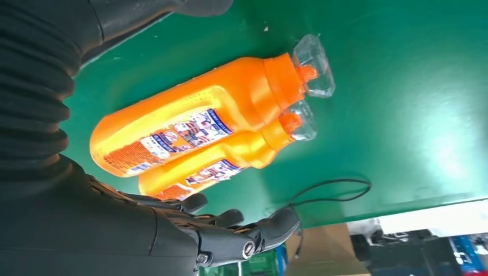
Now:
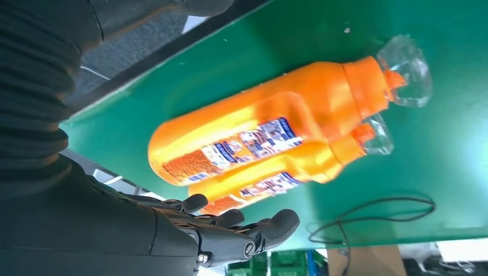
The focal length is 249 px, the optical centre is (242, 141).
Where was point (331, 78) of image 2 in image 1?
[252, 72]
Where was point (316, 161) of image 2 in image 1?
[251, 148]
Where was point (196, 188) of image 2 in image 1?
[144, 178]
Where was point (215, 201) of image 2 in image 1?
[163, 190]
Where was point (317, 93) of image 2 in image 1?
[240, 86]
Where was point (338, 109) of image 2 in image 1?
[258, 101]
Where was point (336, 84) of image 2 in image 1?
[256, 78]
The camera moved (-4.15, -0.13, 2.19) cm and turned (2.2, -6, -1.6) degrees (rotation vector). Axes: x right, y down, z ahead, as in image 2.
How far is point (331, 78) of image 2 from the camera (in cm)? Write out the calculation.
Same point in image 1: (252, 72)
Lens distortion: small
With the camera's turn undone = (252, 72) rotated by (-2.2, 6, 1.6) degrees = (280, 82)
Disparity in x = 280 - 331 = -51 px
Pixels from centre = 280 - 242 = 38 px
Depth = (focal length * move right - pixels from centre * move ahead) / disparity = (249 * (-4.15) - 38 * 2.19) / (-51) = (-1033.35 - 83.22) / (-51) = -1116.57 / (-51) = 21.9 cm
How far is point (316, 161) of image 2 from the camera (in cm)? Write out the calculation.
Same point in image 1: (251, 148)
Lens distortion: small
With the camera's turn undone = (251, 148) rotated by (-2.2, 6, 1.6) degrees = (277, 158)
Disparity in x = 277 - 316 = -39 px
Pixels from centre = 277 - 242 = 35 px
Depth = (focal length * move right - pixels from centre * move ahead) / disparity = (249 * (-4.15) - 35 * 2.19) / (-39) = (-1033.35 - 76.65) / (-39) = -1110 / (-39) = 28.5 cm
